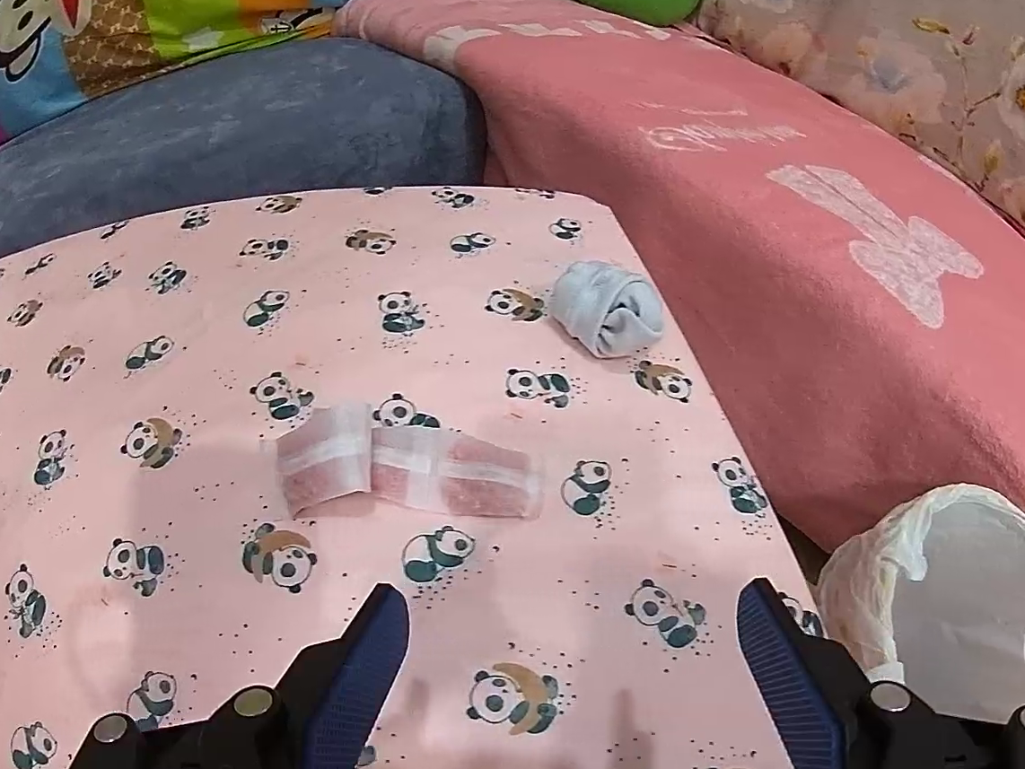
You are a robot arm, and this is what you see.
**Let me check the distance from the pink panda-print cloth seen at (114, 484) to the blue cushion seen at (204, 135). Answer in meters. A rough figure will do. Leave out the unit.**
0.46

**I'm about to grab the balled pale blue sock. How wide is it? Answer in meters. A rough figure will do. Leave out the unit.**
0.06

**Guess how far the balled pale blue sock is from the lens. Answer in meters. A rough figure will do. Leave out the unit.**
0.30

